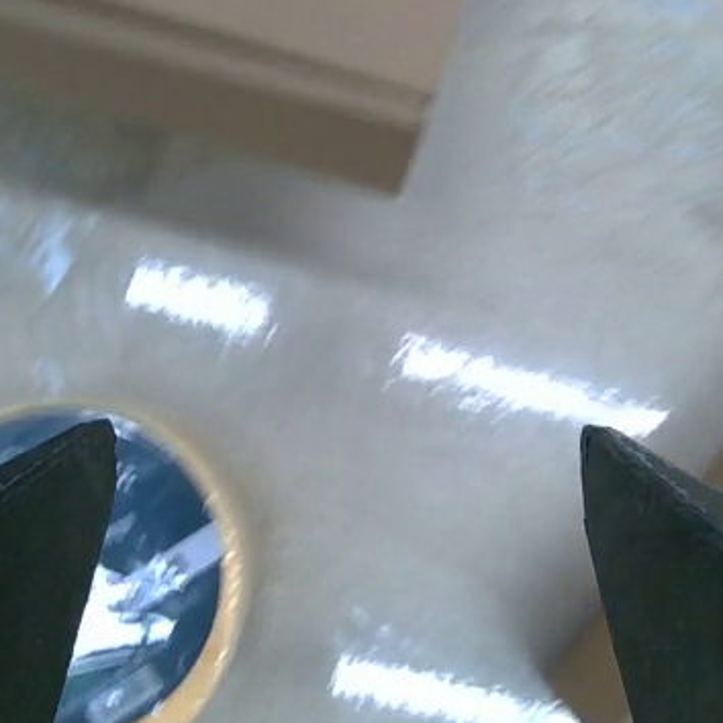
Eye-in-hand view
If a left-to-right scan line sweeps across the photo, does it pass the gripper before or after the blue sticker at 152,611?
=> After.
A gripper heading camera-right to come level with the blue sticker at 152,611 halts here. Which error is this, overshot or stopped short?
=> Overshot.
